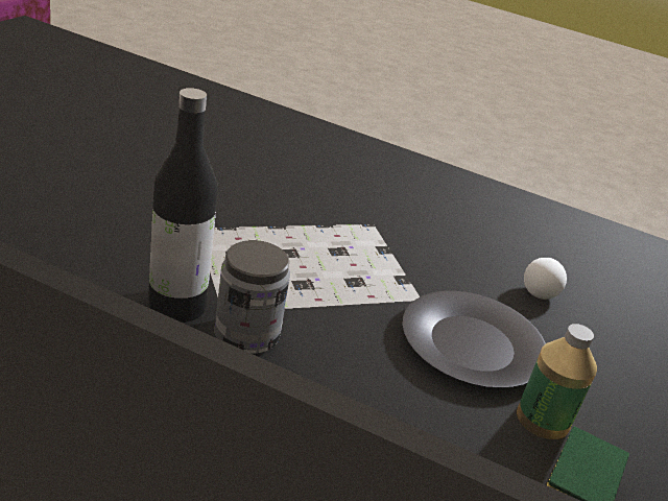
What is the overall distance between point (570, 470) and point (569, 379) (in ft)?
0.335

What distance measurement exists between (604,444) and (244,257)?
47.6 centimetres

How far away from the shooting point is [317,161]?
1.467 m

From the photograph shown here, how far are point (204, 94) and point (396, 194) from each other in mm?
594

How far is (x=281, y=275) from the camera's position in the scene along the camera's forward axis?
3.044ft

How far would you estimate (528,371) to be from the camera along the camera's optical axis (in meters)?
1.023

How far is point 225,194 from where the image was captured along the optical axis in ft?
4.277

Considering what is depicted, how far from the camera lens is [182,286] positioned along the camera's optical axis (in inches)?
38.42

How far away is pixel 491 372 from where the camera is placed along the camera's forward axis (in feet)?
3.348

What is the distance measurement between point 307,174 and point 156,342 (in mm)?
928

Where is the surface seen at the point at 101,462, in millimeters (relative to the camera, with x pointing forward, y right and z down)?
(596, -178, 163)

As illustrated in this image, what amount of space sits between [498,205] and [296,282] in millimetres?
498

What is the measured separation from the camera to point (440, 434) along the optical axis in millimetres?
916

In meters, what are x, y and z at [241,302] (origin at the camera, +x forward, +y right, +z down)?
(0.929, -0.110, 0.062)

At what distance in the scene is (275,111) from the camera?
163.0 centimetres

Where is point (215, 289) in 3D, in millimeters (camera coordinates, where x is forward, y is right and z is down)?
(1079, -164, 54)

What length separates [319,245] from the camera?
121.9 cm
